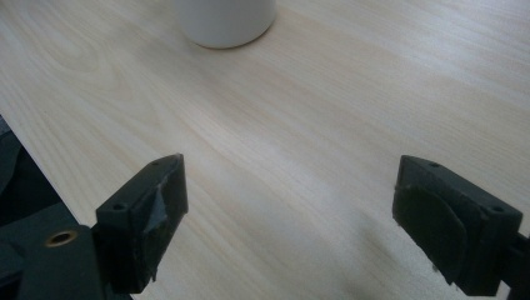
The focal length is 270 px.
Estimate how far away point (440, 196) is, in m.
0.073
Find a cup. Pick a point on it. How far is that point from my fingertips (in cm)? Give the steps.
Where the fingertips would meet: pixel (286, 165), depth ≈ 11.2 cm
Cup: pixel (221, 23), depth ≈ 16.6 cm
Forward = object depth - fingertip depth = 16.6 - 11.2 = 5.4 cm
Right of the fingertips ≈ -3.5 cm
Down from the fingertips ≈ -8.4 cm
Total distance = √(forward² + right² + down²) = √(5.4² + (-3.5)² + (-8.4)²) = 10.6 cm
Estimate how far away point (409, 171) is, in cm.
8.6
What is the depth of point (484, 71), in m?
0.155
